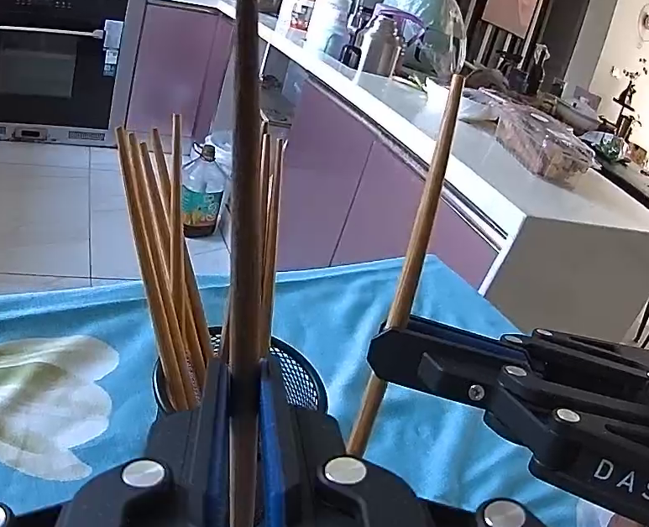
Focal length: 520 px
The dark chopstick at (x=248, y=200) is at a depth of 3.9 in.
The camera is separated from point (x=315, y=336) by 18.2 in.
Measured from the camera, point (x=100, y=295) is 15.5 in away.
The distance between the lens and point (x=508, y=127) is 39.4 in.
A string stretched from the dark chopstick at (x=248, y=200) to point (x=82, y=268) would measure 64.1 in.
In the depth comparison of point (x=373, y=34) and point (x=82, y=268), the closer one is point (x=373, y=34).
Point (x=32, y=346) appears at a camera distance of 13.2 in.
